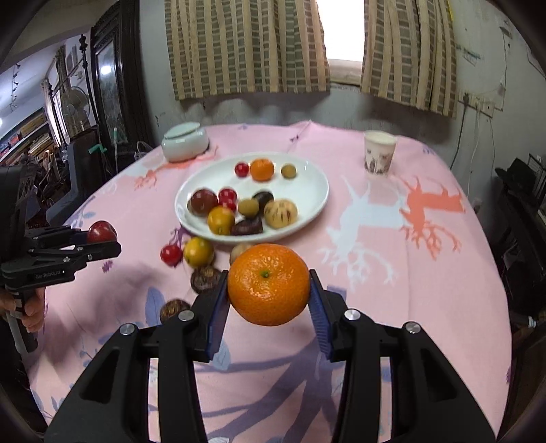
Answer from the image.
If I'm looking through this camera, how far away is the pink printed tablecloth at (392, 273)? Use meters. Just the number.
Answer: 0.220
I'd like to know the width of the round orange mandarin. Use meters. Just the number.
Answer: 0.042
